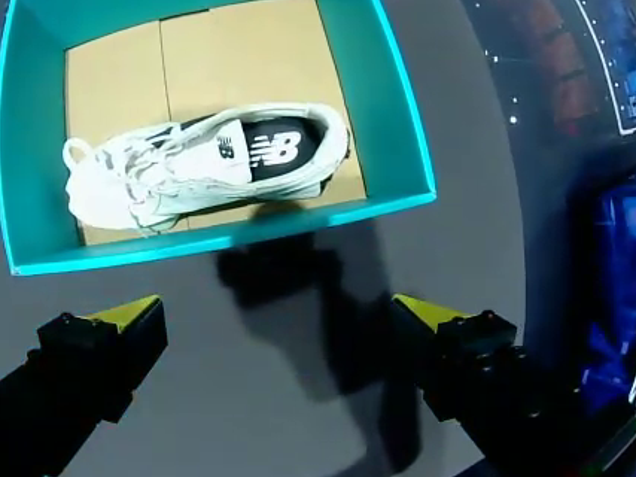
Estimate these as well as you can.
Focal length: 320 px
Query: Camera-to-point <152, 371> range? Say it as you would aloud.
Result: Three hundred thirty-nine millimetres
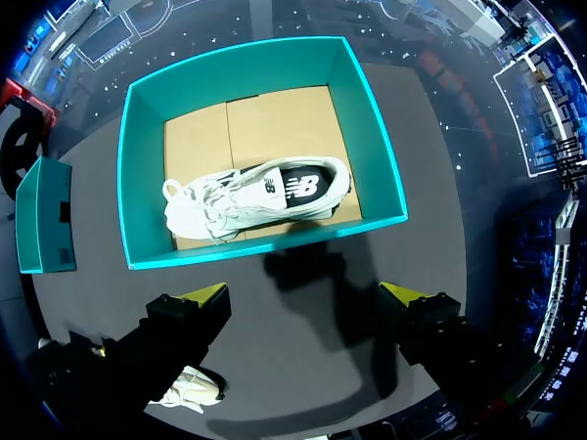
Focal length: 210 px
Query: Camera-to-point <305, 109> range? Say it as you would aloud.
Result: Three hundred sixty-one millimetres
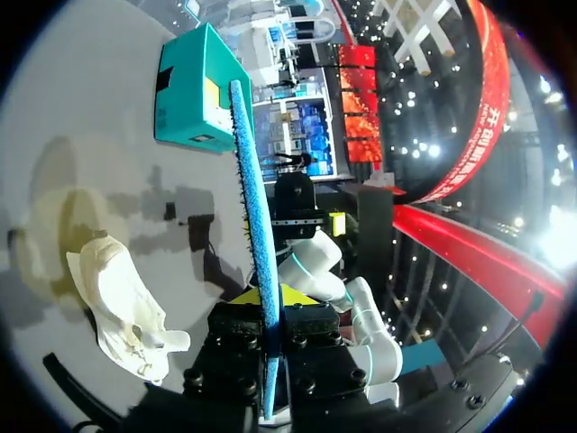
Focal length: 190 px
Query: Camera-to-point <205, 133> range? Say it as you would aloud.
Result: Three hundred ninety-one millimetres
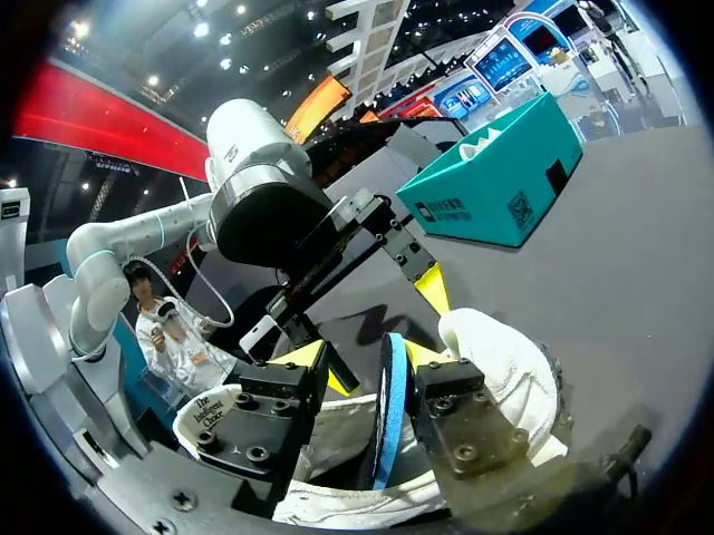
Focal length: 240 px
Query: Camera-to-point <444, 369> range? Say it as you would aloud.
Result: Seventy-eight millimetres
